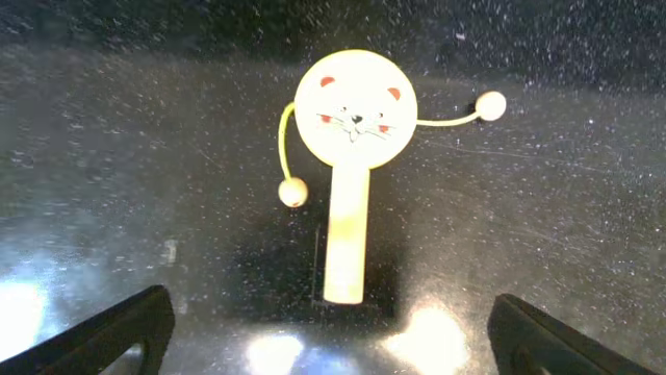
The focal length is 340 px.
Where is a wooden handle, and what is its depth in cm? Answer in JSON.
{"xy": [350, 183], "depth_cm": 13.5}
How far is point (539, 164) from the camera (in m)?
0.151
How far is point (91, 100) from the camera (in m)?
0.145
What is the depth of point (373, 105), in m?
0.141
